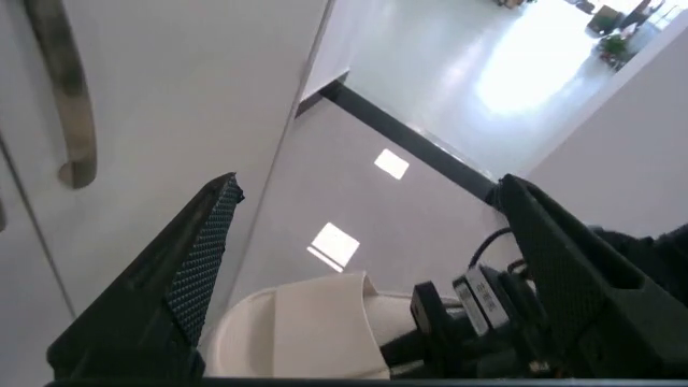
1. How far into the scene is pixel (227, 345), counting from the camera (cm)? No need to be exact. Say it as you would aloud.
twenty-six centimetres
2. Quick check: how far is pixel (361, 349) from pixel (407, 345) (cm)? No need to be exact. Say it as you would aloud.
four centimetres
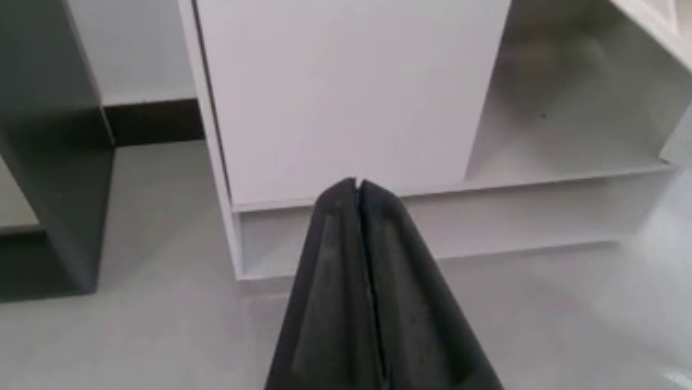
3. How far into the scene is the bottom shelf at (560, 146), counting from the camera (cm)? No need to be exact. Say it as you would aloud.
sixty-seven centimetres
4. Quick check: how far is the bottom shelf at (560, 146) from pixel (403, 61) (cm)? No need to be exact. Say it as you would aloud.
twenty-five centimetres
